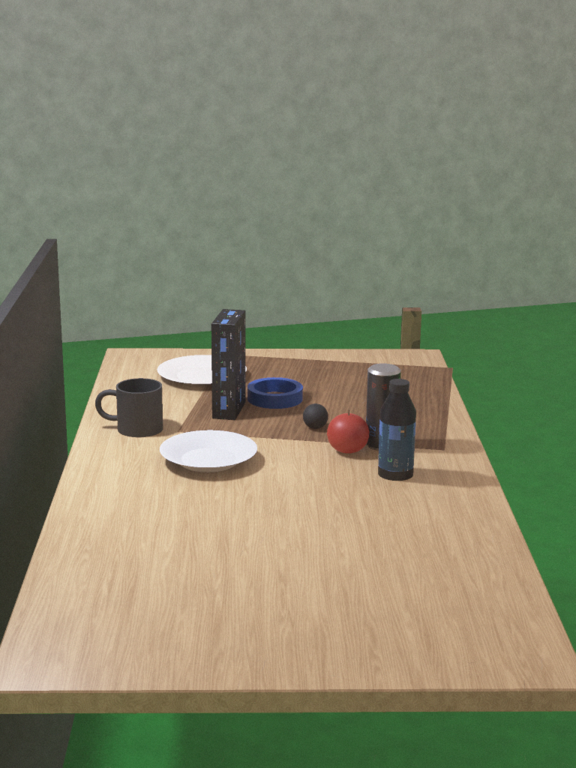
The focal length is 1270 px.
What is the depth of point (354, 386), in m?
2.336
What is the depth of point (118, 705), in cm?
139.2
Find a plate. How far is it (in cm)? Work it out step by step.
Position in the image: (208, 450)
Edges: (160, 451), (256, 451)
Size in the image = 256 − 160 = 96 px
Real size ≈ 15.0 cm
Depth = focal length × real size / size in the image = 1270 × 15.0 / 96 = 198.4 cm
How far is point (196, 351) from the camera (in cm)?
252.5
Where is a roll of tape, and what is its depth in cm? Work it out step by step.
Position in the image: (274, 400)
Edges: (247, 393), (302, 393)
Size in the image = 302 − 247 = 55 px
Real size ≈ 9.7 cm
Depth = focal length × real size / size in the image = 1270 × 9.7 / 55 = 224.0 cm
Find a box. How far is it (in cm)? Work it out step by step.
Position in the image: (229, 364)
Edges: (228, 309), (228, 419)
Size in the image = 419 − 309 = 110 px
Real size ≈ 18.9 cm
Depth = focal length × real size / size in the image = 1270 × 18.9 / 110 = 218.2 cm
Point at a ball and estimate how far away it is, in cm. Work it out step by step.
Position in the image: (315, 416)
Edges: (303, 416), (328, 416)
Size in the image = 328 − 303 = 25 px
Real size ≈ 4.1 cm
Depth = focal length × real size / size in the image = 1270 × 4.1 / 25 = 208.3 cm
